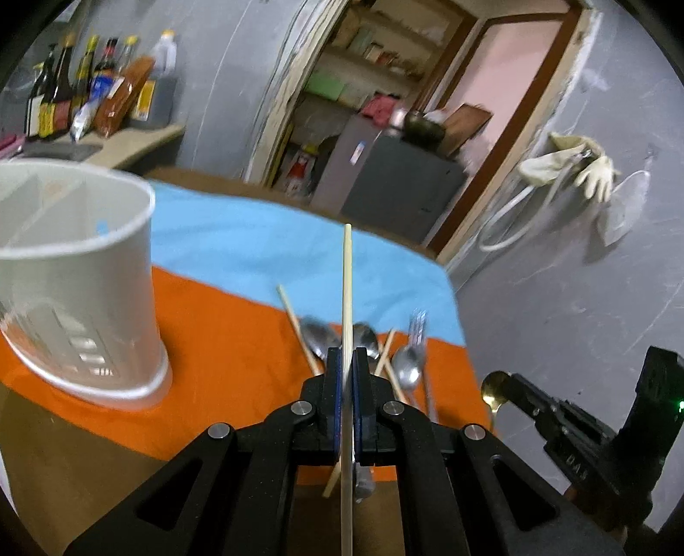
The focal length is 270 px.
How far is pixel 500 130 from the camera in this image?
0.934m

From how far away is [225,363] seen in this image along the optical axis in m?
0.178

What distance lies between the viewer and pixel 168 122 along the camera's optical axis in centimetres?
47.8

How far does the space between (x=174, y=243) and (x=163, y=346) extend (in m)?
0.123

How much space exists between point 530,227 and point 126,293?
0.936 meters

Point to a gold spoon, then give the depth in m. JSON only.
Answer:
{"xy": [493, 386], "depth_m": 0.175}

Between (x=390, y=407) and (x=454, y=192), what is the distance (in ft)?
4.210

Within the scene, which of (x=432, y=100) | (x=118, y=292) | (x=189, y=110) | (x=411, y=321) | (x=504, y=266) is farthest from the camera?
(x=432, y=100)

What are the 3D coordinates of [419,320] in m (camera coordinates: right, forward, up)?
(0.096, 0.315, -0.052)

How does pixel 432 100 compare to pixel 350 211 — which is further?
pixel 432 100

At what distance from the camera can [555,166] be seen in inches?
21.61

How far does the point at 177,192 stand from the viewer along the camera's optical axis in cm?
27.3

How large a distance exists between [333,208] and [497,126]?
916mm

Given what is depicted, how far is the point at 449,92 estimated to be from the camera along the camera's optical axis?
4.493 ft

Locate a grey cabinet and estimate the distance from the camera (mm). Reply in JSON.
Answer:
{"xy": [398, 187], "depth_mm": 1098}

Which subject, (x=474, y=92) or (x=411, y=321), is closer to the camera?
(x=411, y=321)

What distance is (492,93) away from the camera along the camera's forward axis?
0.989m

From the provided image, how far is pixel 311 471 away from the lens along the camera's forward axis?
142 mm

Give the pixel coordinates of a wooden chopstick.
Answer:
(347, 290)

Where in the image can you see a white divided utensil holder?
(79,273)

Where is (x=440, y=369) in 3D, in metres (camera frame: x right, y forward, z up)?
(0.114, 0.277, -0.104)
